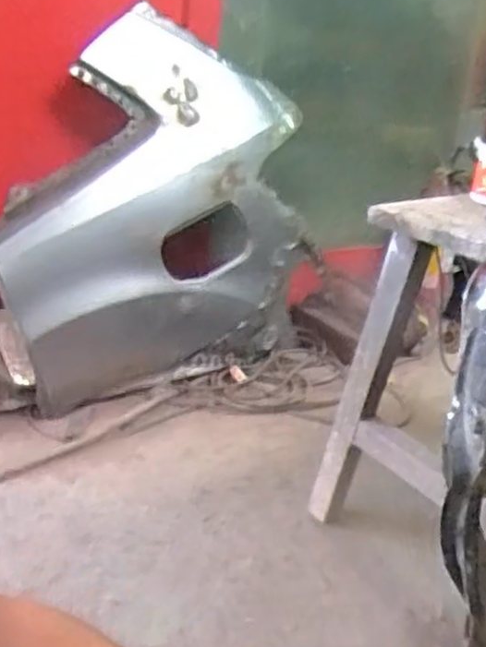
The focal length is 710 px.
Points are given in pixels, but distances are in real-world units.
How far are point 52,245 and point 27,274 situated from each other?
8.7 cm

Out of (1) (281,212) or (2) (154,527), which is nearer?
(2) (154,527)

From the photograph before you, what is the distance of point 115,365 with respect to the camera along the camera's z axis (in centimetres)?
177.0

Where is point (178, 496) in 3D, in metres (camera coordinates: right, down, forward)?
(-0.125, 0.335, 1.363)

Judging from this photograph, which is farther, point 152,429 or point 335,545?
point 152,429

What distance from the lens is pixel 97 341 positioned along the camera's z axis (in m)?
1.741

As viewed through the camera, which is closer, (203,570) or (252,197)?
(203,570)

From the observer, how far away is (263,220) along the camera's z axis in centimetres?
176.4

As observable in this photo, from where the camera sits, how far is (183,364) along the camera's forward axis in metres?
1.752

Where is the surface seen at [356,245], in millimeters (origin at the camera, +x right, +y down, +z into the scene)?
(389, -268, 2484)

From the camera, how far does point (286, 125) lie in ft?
6.088

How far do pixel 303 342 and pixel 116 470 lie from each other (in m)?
0.757

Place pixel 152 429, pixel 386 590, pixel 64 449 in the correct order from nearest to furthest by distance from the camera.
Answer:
1. pixel 386 590
2. pixel 64 449
3. pixel 152 429

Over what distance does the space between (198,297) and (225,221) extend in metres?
0.186

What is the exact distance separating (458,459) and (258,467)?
1.138 metres

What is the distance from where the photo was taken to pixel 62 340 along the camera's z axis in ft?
5.727

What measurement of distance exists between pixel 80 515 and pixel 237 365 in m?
0.606

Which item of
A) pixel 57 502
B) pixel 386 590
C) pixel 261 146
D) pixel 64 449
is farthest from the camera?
pixel 261 146

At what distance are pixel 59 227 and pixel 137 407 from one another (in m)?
0.444

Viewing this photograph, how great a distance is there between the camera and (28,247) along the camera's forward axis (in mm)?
1610

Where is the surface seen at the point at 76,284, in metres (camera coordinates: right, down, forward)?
(-0.385, -0.088, 1.656)

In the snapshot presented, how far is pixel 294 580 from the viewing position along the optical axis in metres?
1.179

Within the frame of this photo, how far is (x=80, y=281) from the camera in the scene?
165.4cm
